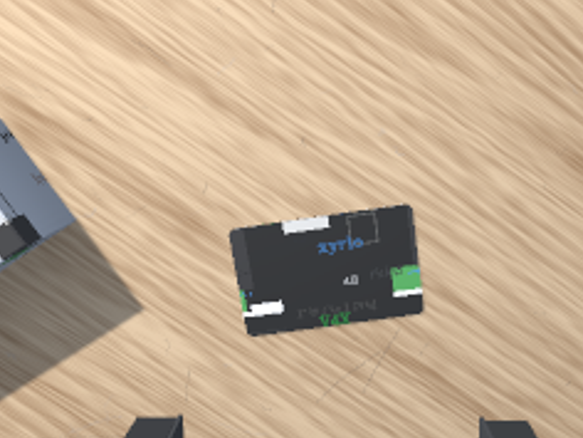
(1) How far off is pixel (384, 275) from whoever took this picture?
A: 137 mm
B: 274 mm
Solution: B
(2) How far off is pixel (359, 389) from whoever took this picture?
A: 574 mm
B: 407 mm
C: 288 mm
Solution: C
(3) How far off is the card near (327, 270) from whoever took this picture?
A: 275 mm
B: 174 mm
C: 110 mm
Solution: A
(4) How far off is pixel (512, 221) from whoever took this picture?
A: 267 mm
B: 670 mm
C: 423 mm
Solution: A
(5) How far off is pixel (554, 221) from whoever took this picture?
A: 154 mm
B: 266 mm
Solution: B
